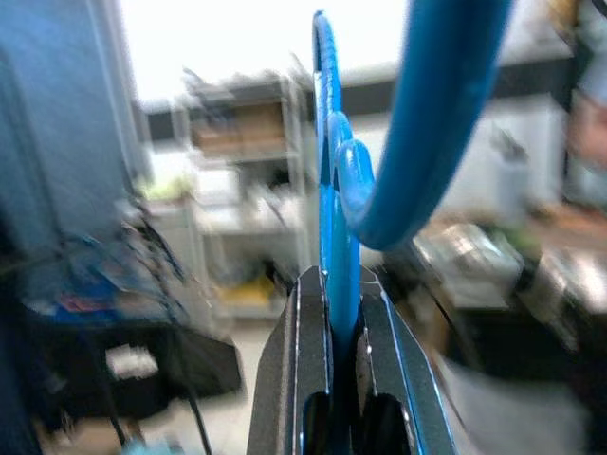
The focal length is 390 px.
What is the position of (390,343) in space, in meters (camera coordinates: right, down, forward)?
(0.016, 0.021, 0.070)

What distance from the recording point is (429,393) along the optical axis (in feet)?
0.210

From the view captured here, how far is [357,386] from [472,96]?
5.4cm

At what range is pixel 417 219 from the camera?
0.225 feet

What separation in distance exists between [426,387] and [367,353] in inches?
0.44

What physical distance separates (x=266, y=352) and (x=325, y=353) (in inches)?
0.50

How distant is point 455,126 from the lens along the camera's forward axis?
2.47 inches

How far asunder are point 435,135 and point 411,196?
11mm

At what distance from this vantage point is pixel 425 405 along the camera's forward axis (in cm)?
6.2

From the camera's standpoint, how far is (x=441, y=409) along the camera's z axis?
64 millimetres

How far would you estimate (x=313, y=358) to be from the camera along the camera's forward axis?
6.7 cm

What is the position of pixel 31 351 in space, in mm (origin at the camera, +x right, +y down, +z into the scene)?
(-581, 267, 836)

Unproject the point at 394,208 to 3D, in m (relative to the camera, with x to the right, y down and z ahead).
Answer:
(0.016, -0.003, 0.068)

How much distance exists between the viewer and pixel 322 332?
0.237 feet

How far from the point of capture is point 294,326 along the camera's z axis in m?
0.074

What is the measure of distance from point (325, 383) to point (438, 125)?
0.046m

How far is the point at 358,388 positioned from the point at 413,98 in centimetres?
5.1

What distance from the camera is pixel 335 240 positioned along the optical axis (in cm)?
7.2
